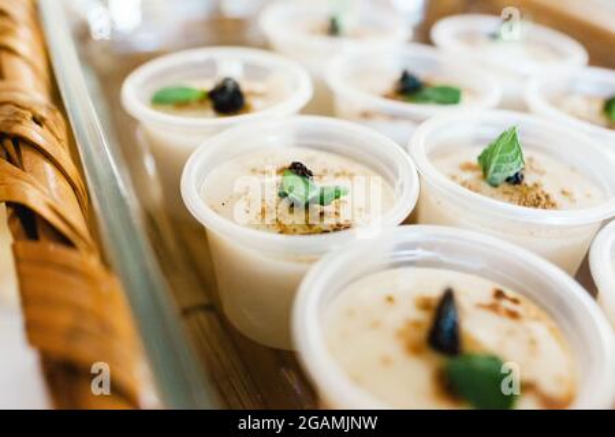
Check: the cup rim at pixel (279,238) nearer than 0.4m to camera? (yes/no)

Yes.

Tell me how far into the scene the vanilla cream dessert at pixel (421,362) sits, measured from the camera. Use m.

0.222m.

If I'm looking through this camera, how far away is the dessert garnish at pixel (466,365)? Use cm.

21.4cm.

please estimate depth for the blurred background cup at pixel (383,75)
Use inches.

15.0in.

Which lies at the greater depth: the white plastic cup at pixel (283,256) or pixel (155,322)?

The white plastic cup at pixel (283,256).

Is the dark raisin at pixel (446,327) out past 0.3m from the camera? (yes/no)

No.

